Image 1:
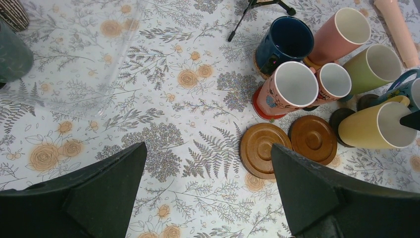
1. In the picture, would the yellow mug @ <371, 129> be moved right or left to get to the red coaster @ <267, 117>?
left
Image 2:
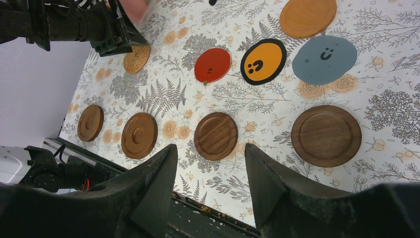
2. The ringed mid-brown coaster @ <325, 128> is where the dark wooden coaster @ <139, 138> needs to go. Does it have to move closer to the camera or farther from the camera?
closer
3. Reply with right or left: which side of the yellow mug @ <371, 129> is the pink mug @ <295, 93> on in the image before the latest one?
left
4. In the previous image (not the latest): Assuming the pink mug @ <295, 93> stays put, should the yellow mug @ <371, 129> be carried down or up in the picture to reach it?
up
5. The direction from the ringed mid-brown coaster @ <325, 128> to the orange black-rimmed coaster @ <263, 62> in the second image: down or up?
up
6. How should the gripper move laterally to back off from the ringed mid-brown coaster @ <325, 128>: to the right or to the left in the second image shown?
left
